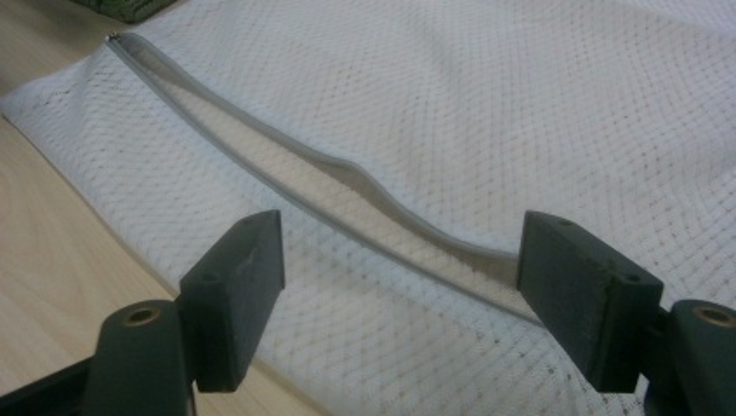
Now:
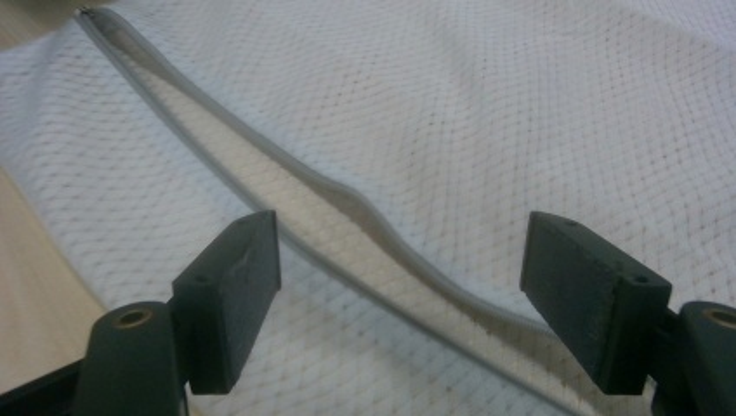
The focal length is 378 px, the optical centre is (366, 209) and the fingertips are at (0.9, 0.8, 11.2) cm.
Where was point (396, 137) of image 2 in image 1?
[386, 118]
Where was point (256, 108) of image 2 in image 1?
[263, 104]
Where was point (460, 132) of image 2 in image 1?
[442, 111]
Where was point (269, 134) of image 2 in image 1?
[277, 124]
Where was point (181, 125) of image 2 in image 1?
[201, 124]
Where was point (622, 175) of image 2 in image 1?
[587, 135]
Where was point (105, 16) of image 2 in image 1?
[130, 39]
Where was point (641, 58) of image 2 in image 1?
[603, 35]
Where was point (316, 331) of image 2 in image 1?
[326, 277]
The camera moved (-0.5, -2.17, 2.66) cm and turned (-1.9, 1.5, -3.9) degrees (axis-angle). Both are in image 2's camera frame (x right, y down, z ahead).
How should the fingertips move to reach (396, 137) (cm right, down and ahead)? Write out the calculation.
Match in image 1: (386, 118)
Lens distortion: small
Corrected for the turn = (386, 118) rotated by (1.9, -1.5, 3.9) degrees = (383, 106)
Parallax in y = 106 - 137 = -31 px
Pixels from centre = 106 - 209 = -103 px
Depth = (focal length × move down - pixels from centre × move ahead) / parallax = (378 × (-2.17) - (-103) × 2.66) / (-31) = (-820.26 - (-273.98)) / (-31) = -546.28 / (-31) = 17.6 cm
Right of the camera = (x - centre x) × depth / focal length = (396 - 366) × 17.6 / 378 = 1.4 cm
Down from the camera = (y - centre y) × depth / focal length = (137 - 209) × 17.6 / 378 = -3.4 cm
From the fingertips = (right, down, depth) - fingertips = (1.4, -3.4, 17.6) - (0.9, 0.8, 11.2) = (0.5, -4.2, 6.4) cm
If I closed now, would that point be between the fingertips? no
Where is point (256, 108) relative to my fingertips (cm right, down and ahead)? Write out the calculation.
Match in image 1: (263, 104)
Lens distortion: small
Corrected for the turn = (263, 104) rotated by (1.9, -1.5, 3.9) degrees = (259, 82)
Parallax in y = 82 - 108 = -26 px
Pixels from centre = 82 - 209 = -127 px
Depth = (focal length × move down - pixels from centre × move ahead) / parallax = (378 × (-2.17) - (-127) × 2.66) / (-26) = (-820.26 - (-337.82)) / (-26) = -482.44 / (-26) = 18.6 cm
Right of the camera = (x - centre x) × depth / focal length = (256 - 366) × 18.6 / 378 = -5.4 cm
Down from the camera = (y - centre y) × depth / focal length = (108 - 209) × 18.6 / 378 = -5.0 cm
From the fingertips = (right, down, depth) - fingertips = (-5.4, -5.0, 18.6) - (0.9, 0.8, 11.2) = (-6.3, -5.8, 7.4) cm
If I closed now, would that point be between the fingertips? no
